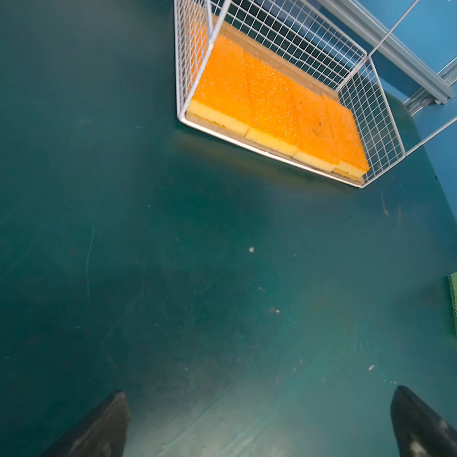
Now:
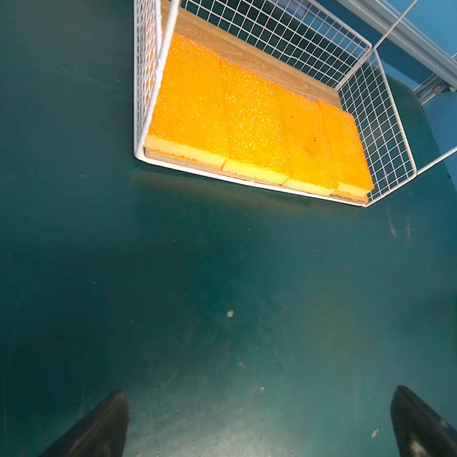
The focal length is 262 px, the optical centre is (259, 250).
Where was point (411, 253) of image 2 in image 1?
[402, 232]
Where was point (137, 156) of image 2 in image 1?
[179, 118]
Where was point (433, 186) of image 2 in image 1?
[422, 184]
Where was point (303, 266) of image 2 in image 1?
[310, 225]
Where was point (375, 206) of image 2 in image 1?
[370, 189]
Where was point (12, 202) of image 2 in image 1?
[89, 138]
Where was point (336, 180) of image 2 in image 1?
[337, 158]
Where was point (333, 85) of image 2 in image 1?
[334, 87]
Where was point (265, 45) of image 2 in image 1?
[278, 48]
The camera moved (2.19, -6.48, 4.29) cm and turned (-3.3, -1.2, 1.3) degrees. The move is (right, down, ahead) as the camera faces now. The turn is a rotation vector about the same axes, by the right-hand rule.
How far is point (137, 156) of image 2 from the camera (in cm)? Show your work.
Match in image 1: (179, 118)
Lens distortion: small, but non-square pixels can throw off triangulation
Estimated depth ≈ 21.2 cm
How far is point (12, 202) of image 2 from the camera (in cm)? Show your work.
Match in image 1: (89, 138)
Lens distortion: small, but non-square pixels can throw off triangulation
Estimated depth ≈ 16.8 cm
